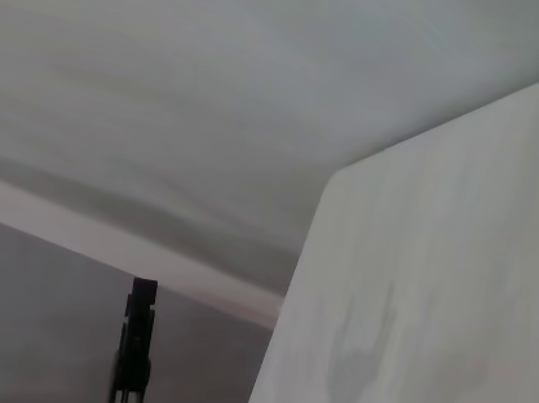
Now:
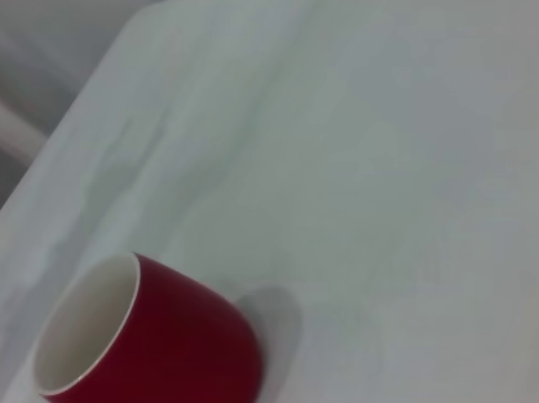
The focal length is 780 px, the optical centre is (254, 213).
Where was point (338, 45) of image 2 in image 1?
out of view
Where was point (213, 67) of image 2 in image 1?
[431, 235]
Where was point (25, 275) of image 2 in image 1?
out of view
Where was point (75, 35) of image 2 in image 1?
[271, 201]
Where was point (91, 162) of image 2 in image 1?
[323, 350]
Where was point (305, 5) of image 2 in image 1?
[520, 155]
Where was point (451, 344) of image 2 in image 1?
out of view
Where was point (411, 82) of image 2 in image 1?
out of view
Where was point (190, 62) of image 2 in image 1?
[402, 229]
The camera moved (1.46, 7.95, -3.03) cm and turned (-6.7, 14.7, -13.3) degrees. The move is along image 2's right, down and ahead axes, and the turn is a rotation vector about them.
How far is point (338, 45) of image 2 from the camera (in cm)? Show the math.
In image 1: out of view, so can't triangulate
Estimated depth ≈ 52.5 cm
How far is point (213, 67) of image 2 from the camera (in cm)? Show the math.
In image 1: (431, 235)
Lens distortion: small
Without the rotation = (431, 235) rotated by (6.7, -14.7, 13.3) degrees = (231, 161)
Parallax in y = 161 - 67 = 94 px
Pixels from centre = 161 - 213 = -52 px
Depth = (focal length × move down - pixels from centre × move ahead) / parallax = (780 × 7.95 - (-52) × (-3.03)) / 94 = (6201 - 157.56) / 94 = 6043.44 / 94 = 64.3 cm
